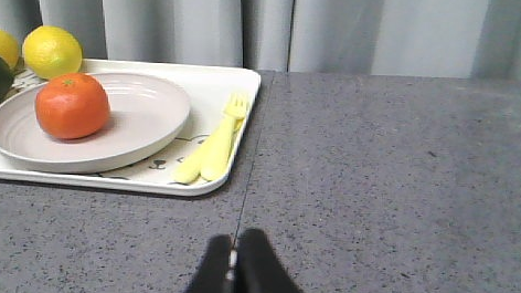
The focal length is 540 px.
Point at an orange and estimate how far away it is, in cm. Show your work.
Position in the image: (72, 104)
Edge pixels: (37, 114), (107, 97)
Size in pixels = √((107 - 37)² + (114 - 97)²) = 72 px
Real size ≈ 6.8 cm
Distance from the camera = focal length × real size / size in pixels = 540 × 6.8 / 72 = 51.0 cm
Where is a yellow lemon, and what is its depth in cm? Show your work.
Position in the image: (52, 51)
Edge pixels: (25, 58), (79, 43)
Size in pixels = √((79 - 25)² + (58 - 43)²) = 56 px
Real size ≈ 6.5 cm
Distance from the camera = focal length × real size / size in pixels = 540 × 6.5 / 56 = 62.7 cm
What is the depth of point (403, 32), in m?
0.685
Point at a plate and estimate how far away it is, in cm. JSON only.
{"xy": [150, 108], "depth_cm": 61.1}
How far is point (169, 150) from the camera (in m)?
0.527
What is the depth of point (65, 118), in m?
0.515
